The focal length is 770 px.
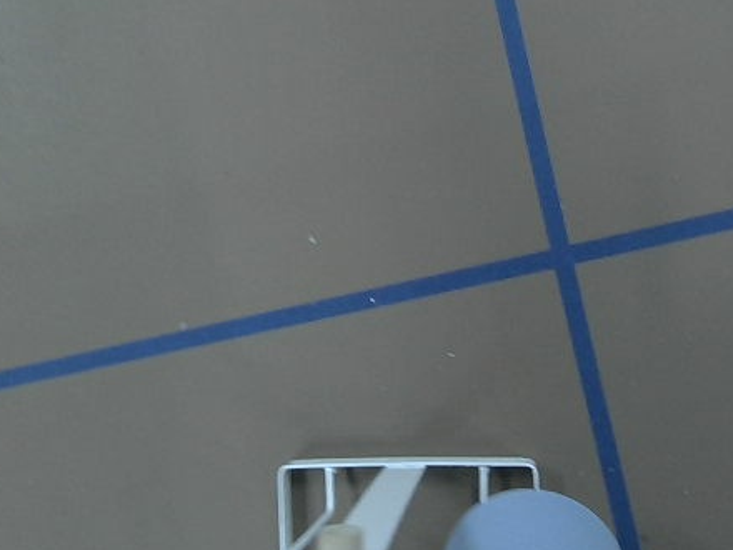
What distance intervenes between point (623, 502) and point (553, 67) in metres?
0.226

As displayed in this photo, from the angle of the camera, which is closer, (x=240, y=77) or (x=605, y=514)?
(x=605, y=514)

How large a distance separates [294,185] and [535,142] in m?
0.131

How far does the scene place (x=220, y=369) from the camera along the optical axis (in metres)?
0.427

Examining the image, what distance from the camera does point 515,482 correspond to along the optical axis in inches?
15.47

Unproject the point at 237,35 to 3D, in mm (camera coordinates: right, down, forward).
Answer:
(-70, -131, 430)

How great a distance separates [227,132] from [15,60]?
13.3 centimetres

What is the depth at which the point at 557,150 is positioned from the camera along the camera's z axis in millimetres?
395

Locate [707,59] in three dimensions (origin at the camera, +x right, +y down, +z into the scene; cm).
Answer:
(17.3, -11.0, 38.1)

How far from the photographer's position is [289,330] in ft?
1.377

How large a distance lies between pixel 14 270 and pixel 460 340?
0.836 ft

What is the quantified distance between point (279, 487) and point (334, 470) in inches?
1.27

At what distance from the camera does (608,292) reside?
38.7cm

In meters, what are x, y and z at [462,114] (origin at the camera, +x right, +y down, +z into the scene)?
(0.050, -0.085, 0.405)

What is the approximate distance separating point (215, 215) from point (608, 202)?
21.0 cm

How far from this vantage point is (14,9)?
45.7 cm

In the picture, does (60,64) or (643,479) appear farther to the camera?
(60,64)

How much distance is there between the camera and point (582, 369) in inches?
15.30

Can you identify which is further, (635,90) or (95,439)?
(95,439)

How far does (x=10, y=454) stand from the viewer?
449mm

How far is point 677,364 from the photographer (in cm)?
37.9
